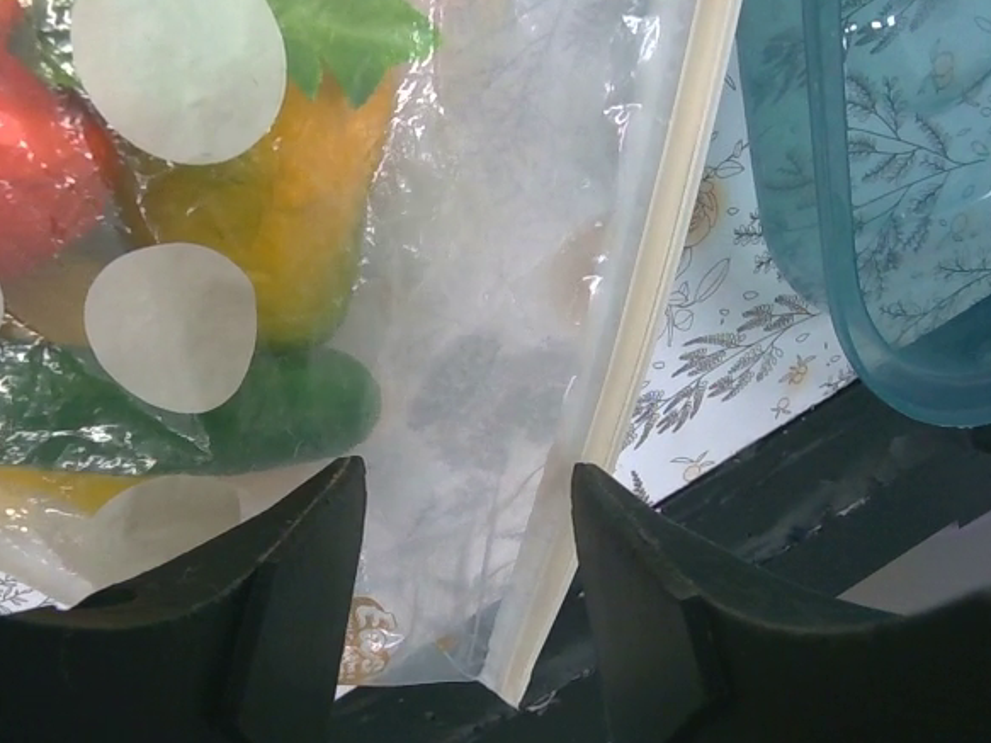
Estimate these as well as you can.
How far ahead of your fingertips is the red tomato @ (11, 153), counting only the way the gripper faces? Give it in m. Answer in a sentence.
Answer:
For the fingertips to be even with the red tomato @ (11, 153), the arm must advance 0.008 meters.
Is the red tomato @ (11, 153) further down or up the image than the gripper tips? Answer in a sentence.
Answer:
In the image, the red tomato @ (11, 153) appears further up.
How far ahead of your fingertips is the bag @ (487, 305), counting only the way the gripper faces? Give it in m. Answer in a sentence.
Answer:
For the fingertips to be even with the bag @ (487, 305), the arm must advance 0.095 meters.
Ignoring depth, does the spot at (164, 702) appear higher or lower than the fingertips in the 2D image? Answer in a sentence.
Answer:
The spot at (164, 702) is lower in the 2D image.
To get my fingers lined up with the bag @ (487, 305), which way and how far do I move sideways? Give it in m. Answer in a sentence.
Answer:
The left-right offset of the bag @ (487, 305) with respect to the end effector is 0.006 meters right.
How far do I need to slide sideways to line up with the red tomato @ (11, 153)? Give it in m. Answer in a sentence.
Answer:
The left/right displacement of the red tomato @ (11, 153) relative to the tool tip is 0.067 meters left.
